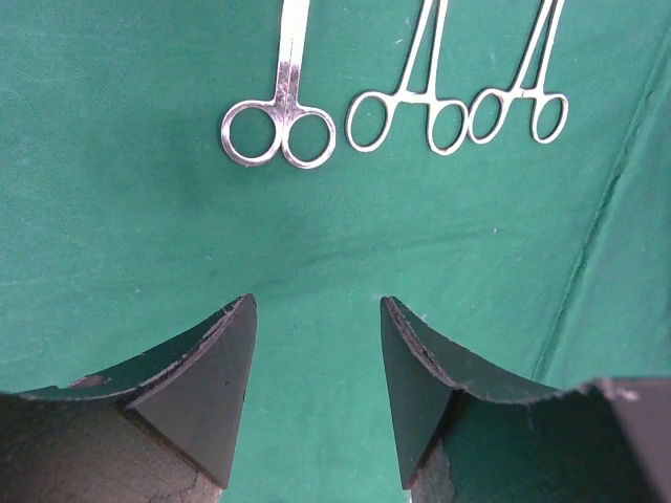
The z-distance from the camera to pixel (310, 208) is 210mm.
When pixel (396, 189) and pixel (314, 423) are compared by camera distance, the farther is pixel (314, 423).
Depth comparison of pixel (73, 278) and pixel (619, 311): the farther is pixel (619, 311).
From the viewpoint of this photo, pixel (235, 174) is 187mm away.
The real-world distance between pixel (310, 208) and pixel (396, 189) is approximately 49mm.
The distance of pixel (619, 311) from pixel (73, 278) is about 426mm.
